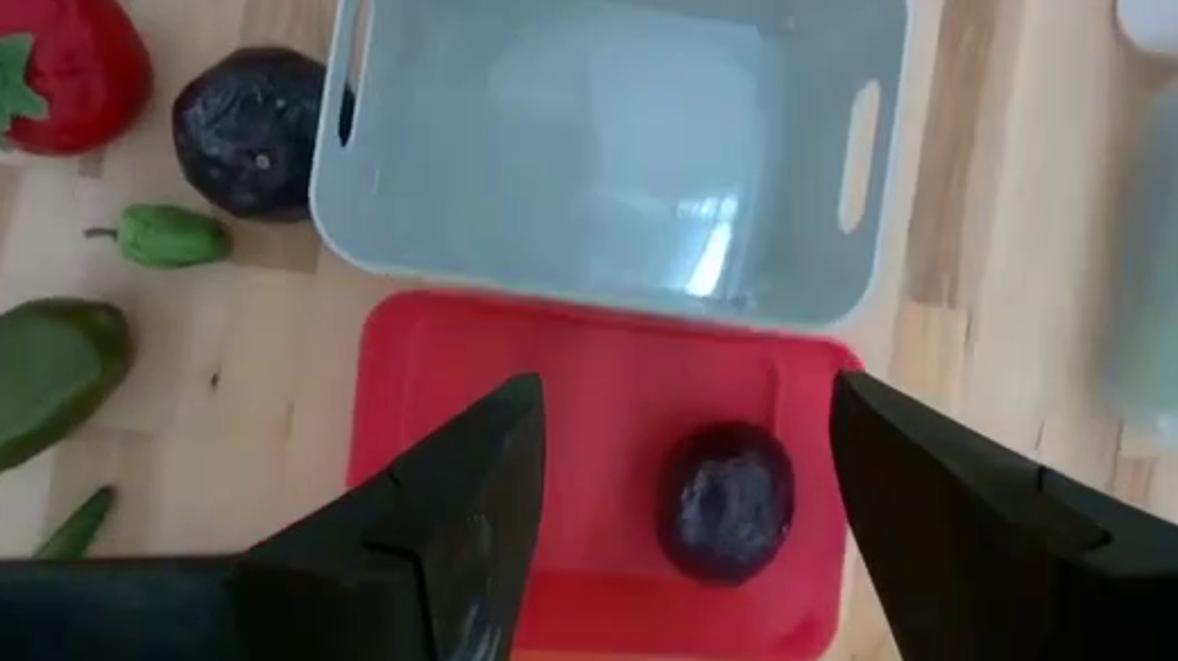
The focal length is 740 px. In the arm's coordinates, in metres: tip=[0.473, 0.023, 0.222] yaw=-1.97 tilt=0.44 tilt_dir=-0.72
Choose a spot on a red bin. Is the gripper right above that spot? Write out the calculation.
Red bin: pixel (608, 406)
Going straight down, the gripper lands at: (574, 352)
Offset right in the picture ~ 0.015 m
Offset up in the picture ~ -0.024 m
Picture right, in the arm's axes = (cos(yaw), sin(yaw)) = (cos(-1.97), sin(-1.97)) = (-0.389, -0.921)
Picture up, in the arm's axes = (-sin(yaw), cos(yaw)) = (0.921, -0.389)
Move = offset right * picture right + offset up * picture up = 0.015 * (-0.389, -0.921) + (-0.024) * (0.921, -0.389) = (-0.028, -0.004) m
New position = tip + move = (0.473, 0.023) + (-0.028, -0.004) = (0.445, 0.019) m
Distance to move = sqrt((-0.028)**2 + (-0.004)**2) = 0.028 m
Lined up (within 0.02 m)? 0.028 >= 0.02, so no
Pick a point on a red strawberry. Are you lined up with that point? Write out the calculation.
Red strawberry: pixel (12, 55)
Going straight down, the gripper lands at: (574, 352)
Offset right in the picture ~ -0.190 m
Offset up in the picture ~ 0.099 m
Picture right, in the arm's axes = (cos(yaw), sin(yaw)) = (cos(-1.97), sin(-1.97)) = (-0.389, -0.921)
Picture up, in the arm's axes = (-sin(yaw), cos(yaw)) = (0.921, -0.389)
Move = offset right * picture right + offset up * picture up = -0.190 * (-0.389, -0.921) + 0.099 * (0.921, -0.389) = (0.165, 0.136) m
New position = tip + move = (0.473, 0.023) + (0.165, 0.136) = (0.638, 0.159) m
Distance to move = sqrt(0.165**2 + 0.136**2) = 0.214 m
Lined up (within 0.02 m)? 0.214 >= 0.02, so no
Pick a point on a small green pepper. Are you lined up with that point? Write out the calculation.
Small green pepper: pixel (173, 232)
Going straight down, the gripper lands at: (574, 352)
Offset right in the picture ~ -0.160 m
Offset up in the picture ~ 0.047 m
Picture right, in the arm's axes = (cos(yaw), sin(yaw)) = (cos(-1.97), sin(-1.97)) = (-0.389, -0.921)
Picture up, in the arm's axes = (-sin(yaw), cos(yaw)) = (0.921, -0.389)
Move = offset right * picture right + offset up * picture up = -0.160 * (-0.389, -0.921) + 0.047 * (0.921, -0.389) = (0.106, 0.129) m
New position = tip + move = (0.473, 0.023) + (0.106, 0.129) = (0.579, 0.152) m
Distance to move = sqrt(0.106**2 + 0.129**2) = 0.167 m
Lined up (within 0.02 m)? 0.167 >= 0.02, so no
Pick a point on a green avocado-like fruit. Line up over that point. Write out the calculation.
Green avocado-like fruit: pixel (19, 381)
Going straight down, the gripper lands at: (574, 352)
Offset right in the picture ~ -0.199 m
Offset up in the picture ~ -0.009 m
Picture right, in the arm's axes = (cos(yaw), sin(yaw)) = (cos(-1.97), sin(-1.97)) = (-0.389, -0.921)
Picture up, in the arm's axes = (-sin(yaw), cos(yaw)) = (0.921, -0.389)
Move = offset right * picture right + offset up * picture up = -0.199 * (-0.389, -0.921) + (-0.009) * (0.921, -0.389) = (0.069, 0.187) m
New position = tip + move = (0.473, 0.023) + (0.069, 0.187) = (0.542, 0.210) m
Distance to move = sqrt(0.069**2 + 0.187**2) = 0.199 m
Lined up before the move (within 0.02 m)? 0.199 >= 0.02, so no
